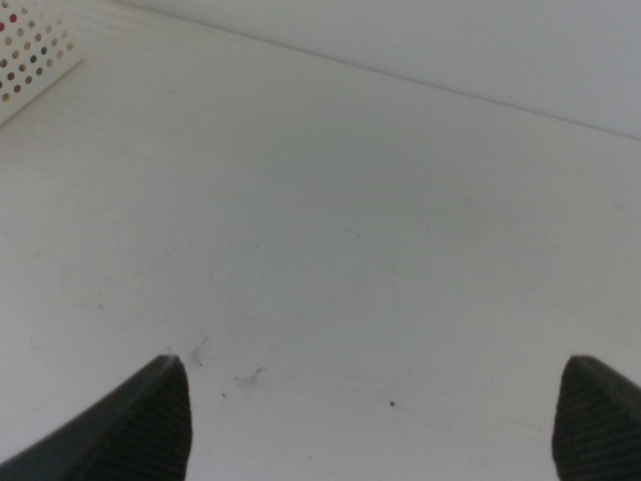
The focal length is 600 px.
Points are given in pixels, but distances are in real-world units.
What's the straight distance from pixel (355, 253) over to pixel (375, 295)?
Answer: 4.6 cm
Of pixel (375, 295) and pixel (107, 182), which is a longer way from the camera?
Answer: Pixel (107, 182)
Say whether pixel (590, 314) is located less than 100 cm from the camera that shot this. Answer yes or no.
Answer: Yes
how far is pixel (417, 36) from pixel (359, 255) in real life
Answer: 25.0 cm
